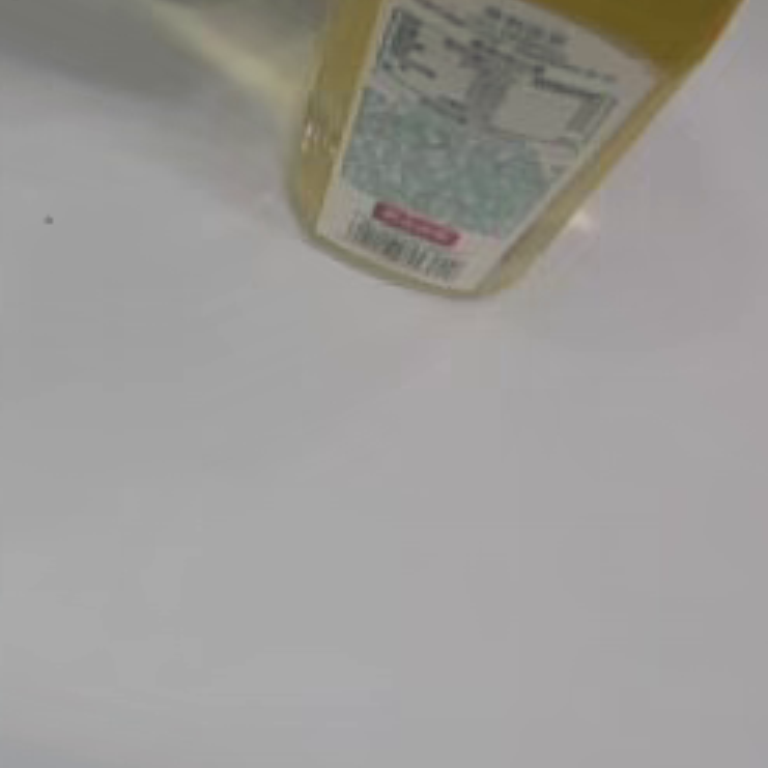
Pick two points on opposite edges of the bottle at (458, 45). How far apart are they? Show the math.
Physical size: about 5.6 cm
Opposite edges: (333, 7), (657, 107)
Size in pixels = sqrt((657 - 333)^2 + (107 - 7)^2) = 339 px
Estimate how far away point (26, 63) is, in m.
0.332
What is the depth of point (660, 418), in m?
0.352
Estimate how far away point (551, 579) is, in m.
0.343
